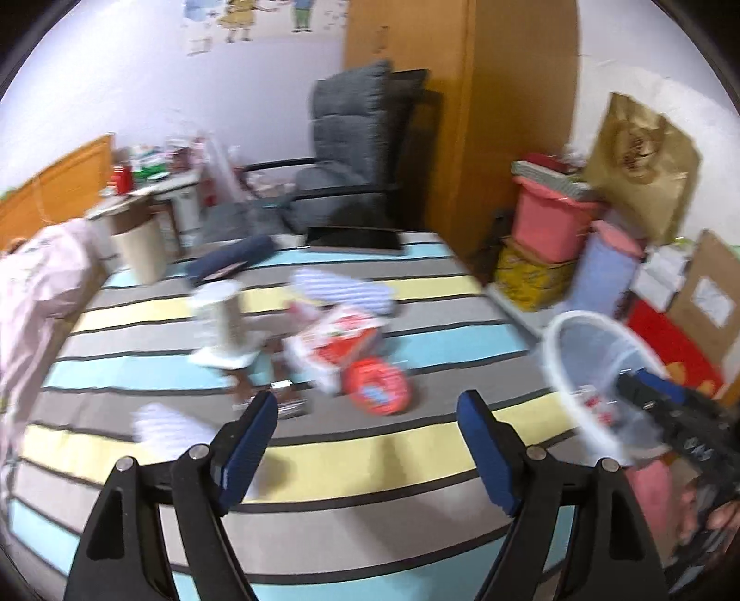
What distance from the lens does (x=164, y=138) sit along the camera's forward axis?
0.71 meters

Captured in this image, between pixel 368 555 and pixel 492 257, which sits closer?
pixel 368 555

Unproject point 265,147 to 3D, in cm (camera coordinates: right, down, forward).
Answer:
(-42.9, -72.4, 99.9)

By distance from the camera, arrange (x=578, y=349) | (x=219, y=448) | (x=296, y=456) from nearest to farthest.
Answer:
1. (x=219, y=448)
2. (x=296, y=456)
3. (x=578, y=349)

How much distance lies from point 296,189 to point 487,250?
59.5 centimetres

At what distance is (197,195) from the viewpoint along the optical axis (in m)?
0.65

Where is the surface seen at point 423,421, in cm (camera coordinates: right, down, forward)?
(4.4, 8.0, 20.5)

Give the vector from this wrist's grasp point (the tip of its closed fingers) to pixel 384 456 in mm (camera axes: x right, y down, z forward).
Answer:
(13, 62, 52)

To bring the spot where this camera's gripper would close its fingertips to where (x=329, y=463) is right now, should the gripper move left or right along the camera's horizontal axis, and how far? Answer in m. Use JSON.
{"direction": "left", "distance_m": 0.025}

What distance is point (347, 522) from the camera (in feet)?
0.47

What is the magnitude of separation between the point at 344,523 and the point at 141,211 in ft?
1.35

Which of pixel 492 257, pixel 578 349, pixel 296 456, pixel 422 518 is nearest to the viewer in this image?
pixel 422 518

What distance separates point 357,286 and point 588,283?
71.5 centimetres

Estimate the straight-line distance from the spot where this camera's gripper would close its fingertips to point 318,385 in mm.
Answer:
101

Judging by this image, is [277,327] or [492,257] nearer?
[277,327]

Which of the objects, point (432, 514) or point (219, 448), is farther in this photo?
point (432, 514)

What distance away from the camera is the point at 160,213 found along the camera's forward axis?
0.984 ft

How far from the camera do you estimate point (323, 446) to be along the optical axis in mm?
186

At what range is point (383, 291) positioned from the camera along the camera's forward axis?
11.41 inches

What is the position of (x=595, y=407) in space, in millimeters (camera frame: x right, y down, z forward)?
(329, 130, 294)

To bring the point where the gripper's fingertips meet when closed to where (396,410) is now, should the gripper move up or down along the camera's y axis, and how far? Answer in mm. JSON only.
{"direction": "down", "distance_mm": 33}

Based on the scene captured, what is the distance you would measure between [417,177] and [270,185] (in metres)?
0.66

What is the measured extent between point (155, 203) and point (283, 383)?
306mm

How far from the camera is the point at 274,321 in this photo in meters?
0.29

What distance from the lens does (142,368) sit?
21.7 centimetres

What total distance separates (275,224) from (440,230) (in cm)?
41.8

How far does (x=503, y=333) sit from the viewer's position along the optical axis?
0.940ft
